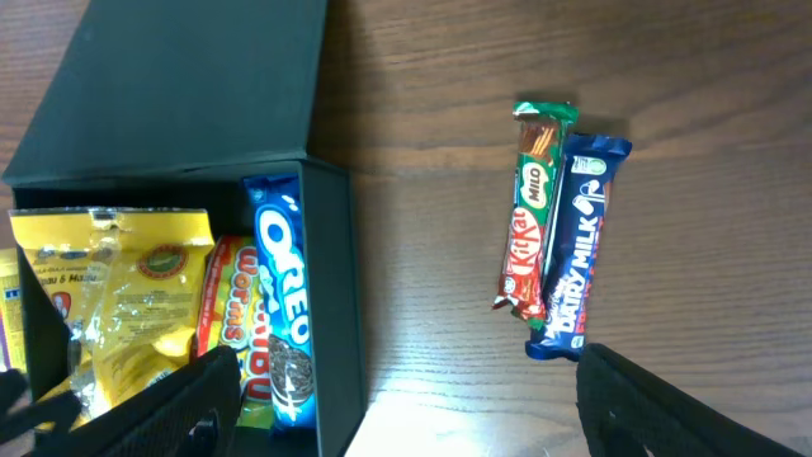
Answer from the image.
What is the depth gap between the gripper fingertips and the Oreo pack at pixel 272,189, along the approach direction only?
Around 18 cm.
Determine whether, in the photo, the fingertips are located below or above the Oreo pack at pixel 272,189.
Below.
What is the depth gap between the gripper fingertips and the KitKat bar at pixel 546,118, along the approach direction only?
Around 19 cm.
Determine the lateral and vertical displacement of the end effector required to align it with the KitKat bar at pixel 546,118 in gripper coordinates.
Right 9 cm, up 3 cm.
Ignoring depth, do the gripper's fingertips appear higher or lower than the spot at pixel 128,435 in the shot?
Higher.
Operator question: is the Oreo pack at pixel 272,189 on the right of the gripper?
No.
